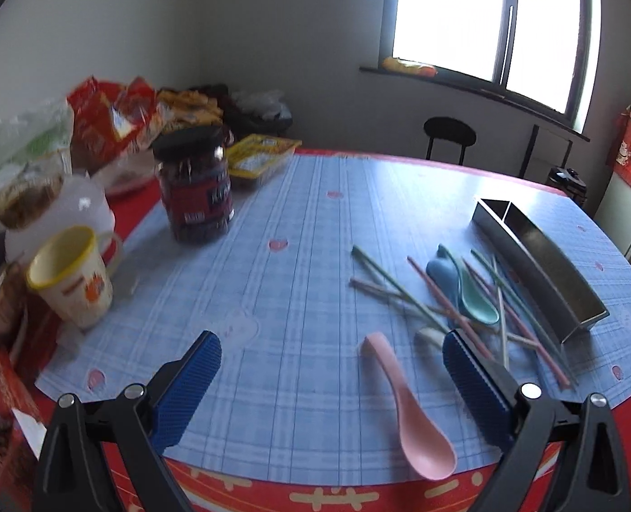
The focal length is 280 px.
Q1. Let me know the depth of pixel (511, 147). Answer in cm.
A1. About 119.9 cm from the camera.

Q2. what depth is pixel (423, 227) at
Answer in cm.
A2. About 39.6 cm.

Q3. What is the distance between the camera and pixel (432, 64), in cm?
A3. It's 109.6 cm away.

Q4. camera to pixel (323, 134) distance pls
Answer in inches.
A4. 49.5 in or so.

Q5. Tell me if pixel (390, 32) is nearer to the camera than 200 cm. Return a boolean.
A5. true

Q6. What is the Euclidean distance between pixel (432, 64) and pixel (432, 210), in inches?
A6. ~47.2 in

